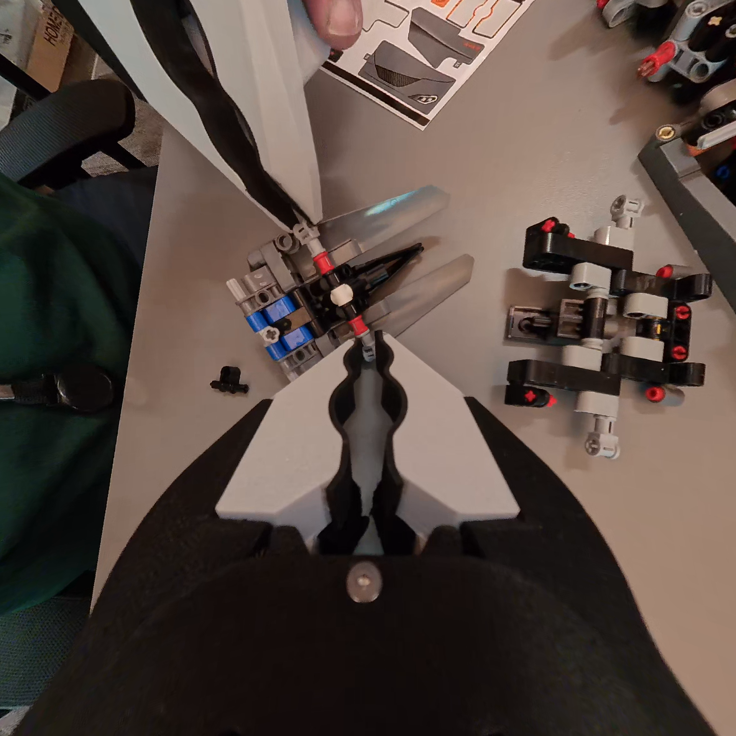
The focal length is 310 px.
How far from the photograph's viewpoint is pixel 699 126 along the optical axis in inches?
4.70

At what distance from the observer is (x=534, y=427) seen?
0.137 meters

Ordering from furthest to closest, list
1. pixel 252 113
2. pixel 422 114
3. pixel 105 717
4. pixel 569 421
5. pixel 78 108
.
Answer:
pixel 78 108 > pixel 422 114 > pixel 569 421 > pixel 252 113 > pixel 105 717

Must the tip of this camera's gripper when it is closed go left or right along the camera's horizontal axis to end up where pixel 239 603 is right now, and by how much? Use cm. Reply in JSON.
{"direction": "left", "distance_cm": 2.0}

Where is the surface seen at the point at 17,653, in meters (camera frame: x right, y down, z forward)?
(-0.295, 0.240, 0.260)

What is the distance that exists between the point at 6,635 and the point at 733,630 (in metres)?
0.488

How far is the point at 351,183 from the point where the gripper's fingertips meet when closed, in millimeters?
96

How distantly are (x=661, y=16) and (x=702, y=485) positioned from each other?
203 millimetres

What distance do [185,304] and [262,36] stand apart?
0.153m

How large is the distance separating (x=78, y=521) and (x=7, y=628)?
0.581 feet

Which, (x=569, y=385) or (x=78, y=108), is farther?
(x=78, y=108)

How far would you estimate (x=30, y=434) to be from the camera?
17.6cm

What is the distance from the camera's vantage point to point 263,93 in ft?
0.314

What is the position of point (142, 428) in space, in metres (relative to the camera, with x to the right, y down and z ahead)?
(-0.143, 0.039, 0.196)

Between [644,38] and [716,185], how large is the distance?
0.083 meters

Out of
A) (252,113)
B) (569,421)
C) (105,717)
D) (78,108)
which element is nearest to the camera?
(105,717)

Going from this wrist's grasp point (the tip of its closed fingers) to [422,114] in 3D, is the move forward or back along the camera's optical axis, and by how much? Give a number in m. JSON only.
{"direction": "forward", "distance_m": 0.019}

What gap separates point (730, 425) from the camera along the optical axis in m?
0.119

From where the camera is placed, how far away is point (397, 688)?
0.039m

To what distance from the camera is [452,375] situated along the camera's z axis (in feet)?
0.491

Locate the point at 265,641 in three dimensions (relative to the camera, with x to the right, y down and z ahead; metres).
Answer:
(-0.014, 0.038, 0.043)

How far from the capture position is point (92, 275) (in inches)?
8.44

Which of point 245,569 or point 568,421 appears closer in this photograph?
point 245,569

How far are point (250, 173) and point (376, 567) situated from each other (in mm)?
140

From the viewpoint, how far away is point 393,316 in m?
0.157

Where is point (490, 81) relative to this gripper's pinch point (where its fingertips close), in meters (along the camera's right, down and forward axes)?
(0.064, -0.137, 0.011)
